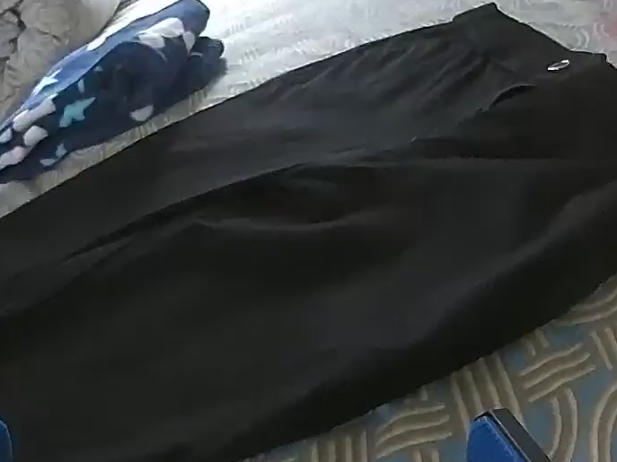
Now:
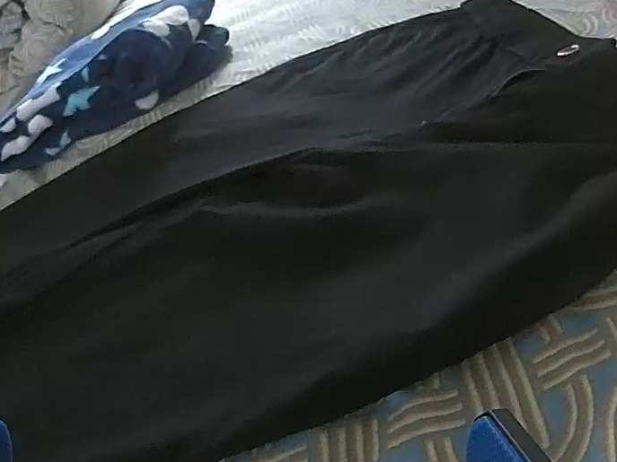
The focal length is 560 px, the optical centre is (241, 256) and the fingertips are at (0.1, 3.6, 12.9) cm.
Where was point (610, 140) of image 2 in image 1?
[598, 156]
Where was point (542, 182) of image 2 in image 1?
[531, 198]
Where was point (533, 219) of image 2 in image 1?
[523, 234]
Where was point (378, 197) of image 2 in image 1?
[370, 212]
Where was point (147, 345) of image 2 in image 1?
[143, 357]
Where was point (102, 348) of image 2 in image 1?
[99, 360]
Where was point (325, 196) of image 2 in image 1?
[317, 211]
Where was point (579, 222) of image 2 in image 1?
[566, 238]
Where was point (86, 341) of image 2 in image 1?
[83, 352]
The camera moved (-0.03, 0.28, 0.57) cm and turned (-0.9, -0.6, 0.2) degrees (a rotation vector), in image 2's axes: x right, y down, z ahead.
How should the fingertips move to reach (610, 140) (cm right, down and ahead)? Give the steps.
Same point in image 1: (598, 156)
Lens distortion: too large to triangulate
Depth ≈ 25.3 cm
Right of the camera ≈ 20.2 cm
Down from the camera ≈ -6.4 cm
Offset = (right, down, depth) − fingertips = (20.2, -6.4, 25.3) − (0.1, 3.6, 12.9) = (20.1, -10.0, 12.4) cm
Would closing now pinch that exact spot? no
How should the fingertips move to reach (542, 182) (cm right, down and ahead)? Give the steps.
Same point in image 1: (531, 198)
Lens distortion: too large to triangulate
Depth ≈ 24.8 cm
Right of the camera ≈ 15.0 cm
Down from the camera ≈ -3.7 cm
Offset = (right, down, depth) − fingertips = (15.0, -3.7, 24.8) − (0.1, 3.6, 12.9) = (14.9, -7.3, 11.9) cm
Would closing now pinch that exact spot? no
